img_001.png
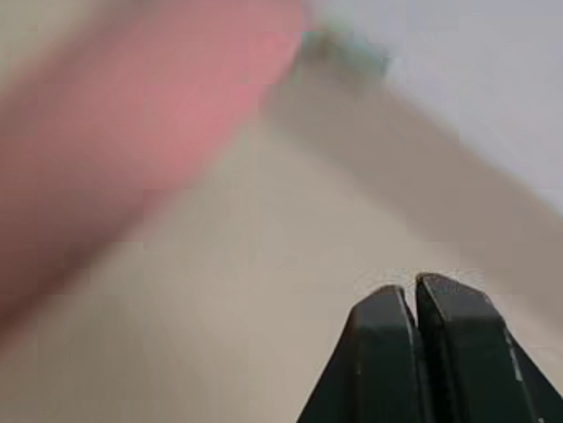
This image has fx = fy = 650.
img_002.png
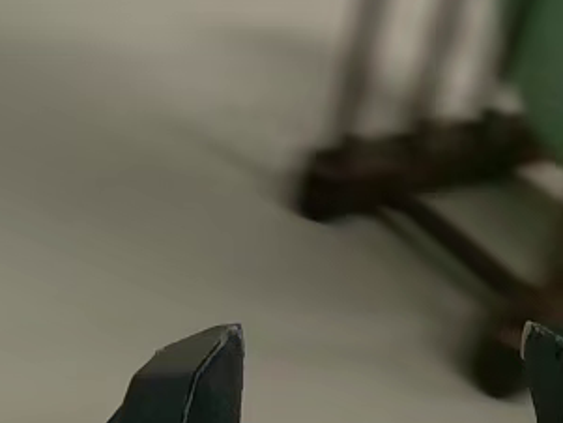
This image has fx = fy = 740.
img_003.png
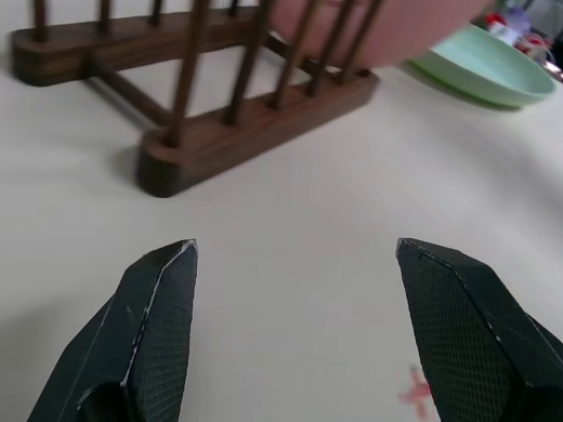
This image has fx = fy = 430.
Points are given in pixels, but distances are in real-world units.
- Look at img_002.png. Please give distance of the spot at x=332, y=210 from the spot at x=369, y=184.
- Roughly 1.7 centimetres.
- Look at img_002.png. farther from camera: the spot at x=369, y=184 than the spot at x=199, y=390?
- Yes.
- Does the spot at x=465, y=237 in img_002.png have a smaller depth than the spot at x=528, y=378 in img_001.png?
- No.
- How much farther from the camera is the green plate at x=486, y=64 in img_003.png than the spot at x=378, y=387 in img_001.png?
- 43.5 centimetres.
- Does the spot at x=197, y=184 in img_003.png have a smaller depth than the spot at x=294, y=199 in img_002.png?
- Yes.
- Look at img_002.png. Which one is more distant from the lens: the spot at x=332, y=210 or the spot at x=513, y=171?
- The spot at x=513, y=171.
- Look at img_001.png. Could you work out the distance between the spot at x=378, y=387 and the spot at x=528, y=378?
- Roughly 1.7 centimetres.
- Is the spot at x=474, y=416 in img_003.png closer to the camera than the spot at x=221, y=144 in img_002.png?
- Yes.
